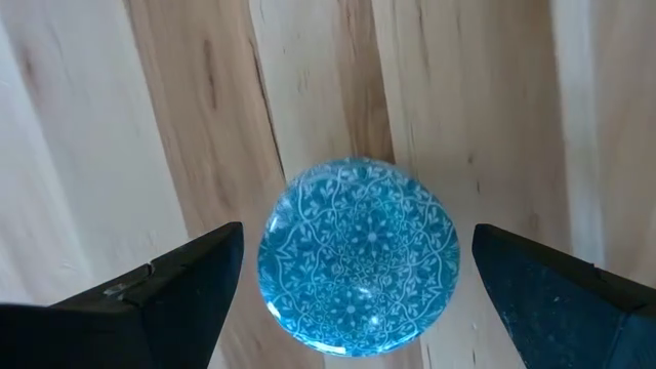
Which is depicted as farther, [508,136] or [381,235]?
[508,136]

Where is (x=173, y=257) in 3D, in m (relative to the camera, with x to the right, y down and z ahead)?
(-0.038, 0.017, 0.079)

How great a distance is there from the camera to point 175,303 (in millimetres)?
69

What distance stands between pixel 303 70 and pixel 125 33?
0.222 ft

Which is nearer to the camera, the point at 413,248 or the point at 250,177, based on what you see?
the point at 413,248

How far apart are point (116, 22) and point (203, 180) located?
6.6cm

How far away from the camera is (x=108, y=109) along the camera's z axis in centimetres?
12.8

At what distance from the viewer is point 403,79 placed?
0.425 feet

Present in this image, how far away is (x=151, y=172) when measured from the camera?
133 millimetres

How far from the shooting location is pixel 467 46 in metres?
0.128

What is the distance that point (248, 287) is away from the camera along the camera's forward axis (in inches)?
5.67

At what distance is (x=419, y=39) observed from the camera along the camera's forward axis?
12.7 cm

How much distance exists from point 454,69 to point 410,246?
76 millimetres

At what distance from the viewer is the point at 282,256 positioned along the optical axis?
0.316 ft

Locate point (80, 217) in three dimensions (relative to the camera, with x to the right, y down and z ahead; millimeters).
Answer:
(-103, 12, 135)

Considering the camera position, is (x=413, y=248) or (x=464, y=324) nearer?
(x=413, y=248)
